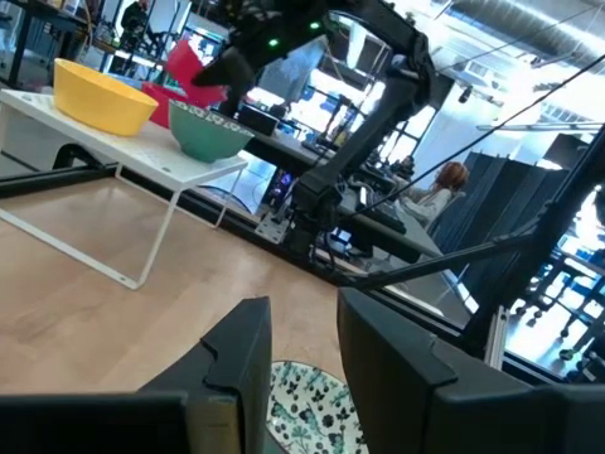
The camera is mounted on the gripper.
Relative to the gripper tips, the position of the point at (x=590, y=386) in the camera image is lower.
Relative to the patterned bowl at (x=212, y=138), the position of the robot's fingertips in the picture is lower.
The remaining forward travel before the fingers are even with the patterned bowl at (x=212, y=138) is 413mm.
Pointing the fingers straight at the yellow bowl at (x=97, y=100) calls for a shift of 183mm left and 39mm up.
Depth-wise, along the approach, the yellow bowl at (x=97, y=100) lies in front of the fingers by 349mm.
